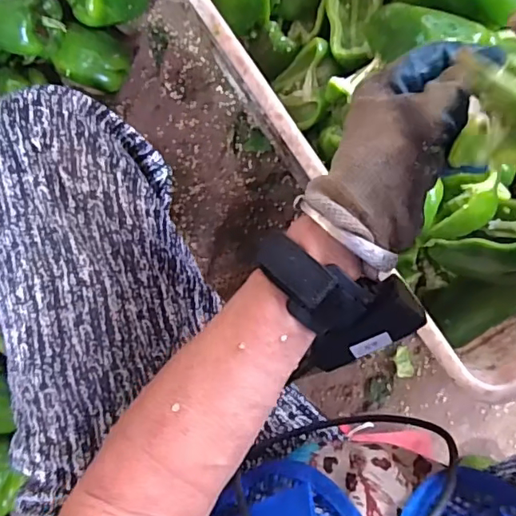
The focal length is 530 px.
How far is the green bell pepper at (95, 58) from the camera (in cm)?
74.0
